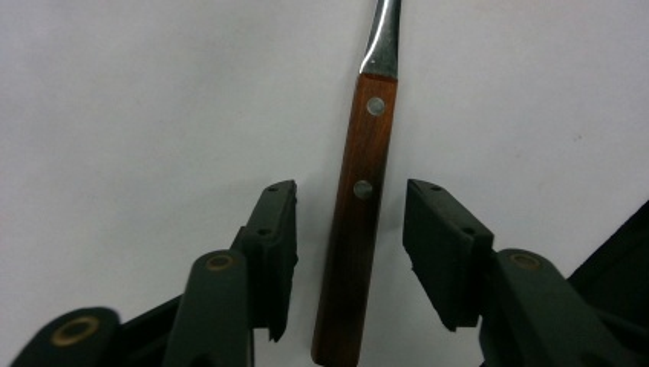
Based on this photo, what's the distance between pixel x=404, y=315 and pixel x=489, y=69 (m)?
0.094m
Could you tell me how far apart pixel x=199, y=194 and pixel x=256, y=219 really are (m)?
0.049m
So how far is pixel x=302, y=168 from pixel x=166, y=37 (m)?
0.065m
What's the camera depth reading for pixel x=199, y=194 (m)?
0.116m
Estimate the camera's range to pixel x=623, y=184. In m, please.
0.121m
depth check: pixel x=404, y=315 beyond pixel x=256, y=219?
yep
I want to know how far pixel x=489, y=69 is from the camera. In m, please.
0.117m
